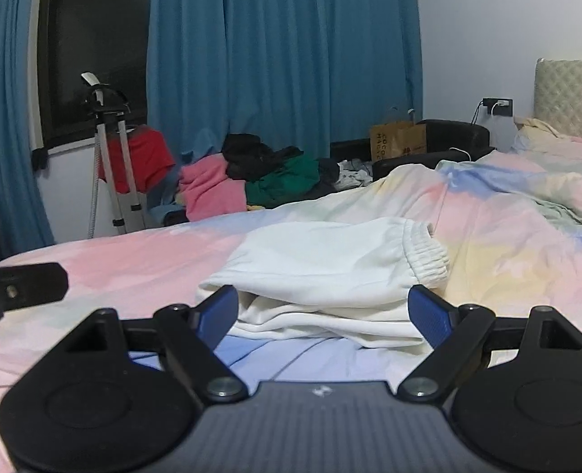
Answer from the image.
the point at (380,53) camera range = 1.87 metres.
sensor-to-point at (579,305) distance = 0.33 metres.
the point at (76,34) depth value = 1.53 metres.
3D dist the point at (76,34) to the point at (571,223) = 2.56 metres.
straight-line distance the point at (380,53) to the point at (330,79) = 0.39 metres.
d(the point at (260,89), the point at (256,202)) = 0.79 metres.
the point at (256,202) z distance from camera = 1.43 metres.
